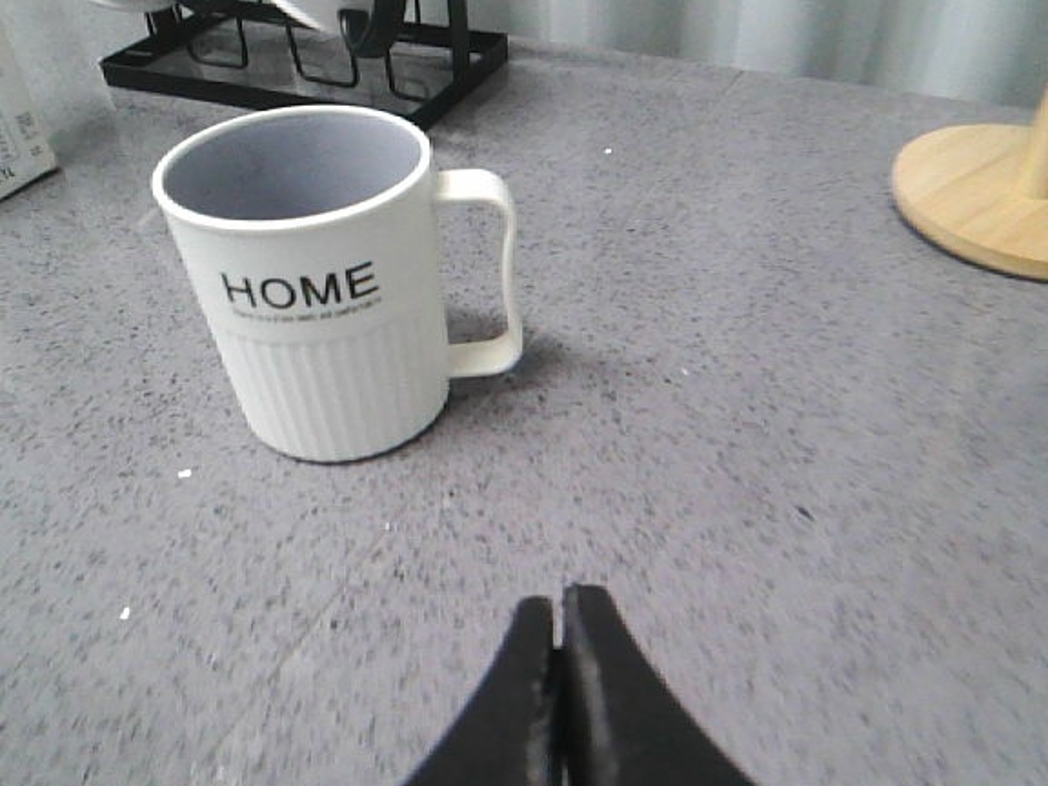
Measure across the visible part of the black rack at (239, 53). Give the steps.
Physical size: about 26.0 cm
Opposite edges: (100, 63), (501, 63)
Size in pixels = 501 - 100 = 401 px
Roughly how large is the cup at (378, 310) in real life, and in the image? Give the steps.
Physical size: about 11.3 cm
Opposite edges: (296, 108), (426, 426)
Size in pixels = sqrt((426 - 296)^2 + (426 - 108)^2) = 344 px
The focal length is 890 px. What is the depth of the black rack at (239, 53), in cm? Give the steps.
Depth = focal length * physical size / size in pixels = 890 * 26.0 / 401 = 57.7 cm
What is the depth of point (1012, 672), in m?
0.239
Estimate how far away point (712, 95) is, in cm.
54.5
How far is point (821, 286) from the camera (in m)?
0.379
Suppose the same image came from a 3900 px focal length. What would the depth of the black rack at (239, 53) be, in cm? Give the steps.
Depth = focal length * physical size / size in pixels = 3900 * 26.0 / 401 = 252.9 cm
